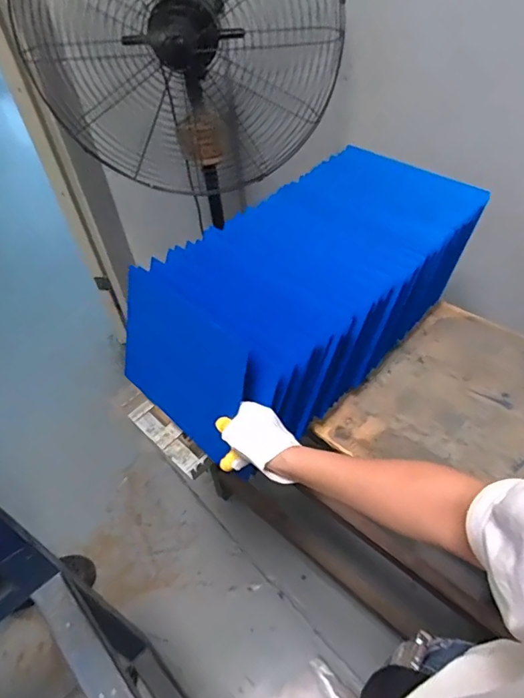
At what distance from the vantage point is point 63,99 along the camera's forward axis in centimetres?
106.5

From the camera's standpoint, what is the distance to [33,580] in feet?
2.26

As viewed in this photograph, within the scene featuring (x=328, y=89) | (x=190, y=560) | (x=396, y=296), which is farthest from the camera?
(x=190, y=560)

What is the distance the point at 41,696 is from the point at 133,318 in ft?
3.65

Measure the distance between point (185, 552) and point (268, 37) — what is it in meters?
1.32

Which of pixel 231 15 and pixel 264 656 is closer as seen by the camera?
pixel 231 15

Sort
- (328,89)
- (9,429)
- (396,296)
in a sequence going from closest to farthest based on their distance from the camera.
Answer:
(396,296) < (328,89) < (9,429)

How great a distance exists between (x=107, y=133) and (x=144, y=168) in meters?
0.12

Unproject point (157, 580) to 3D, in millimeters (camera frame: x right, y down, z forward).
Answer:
(-295, 655, 1360)

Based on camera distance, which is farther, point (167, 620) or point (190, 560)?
point (190, 560)

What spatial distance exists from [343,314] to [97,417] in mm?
1683

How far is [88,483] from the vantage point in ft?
6.47

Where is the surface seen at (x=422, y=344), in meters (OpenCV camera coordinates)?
(0.293, -0.008, 0.882)

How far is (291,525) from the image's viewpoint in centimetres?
127.0

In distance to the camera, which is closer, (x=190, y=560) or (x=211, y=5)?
(x=211, y=5)

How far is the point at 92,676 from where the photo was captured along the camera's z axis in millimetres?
646

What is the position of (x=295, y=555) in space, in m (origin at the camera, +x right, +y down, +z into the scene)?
(0.094, 0.589, 1.374)

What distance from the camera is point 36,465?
1920mm

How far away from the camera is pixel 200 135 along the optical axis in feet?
3.90

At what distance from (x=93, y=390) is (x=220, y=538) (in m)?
1.02

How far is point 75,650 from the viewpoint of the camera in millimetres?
669

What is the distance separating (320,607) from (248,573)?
21.5 centimetres

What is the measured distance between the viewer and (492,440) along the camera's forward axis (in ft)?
2.47
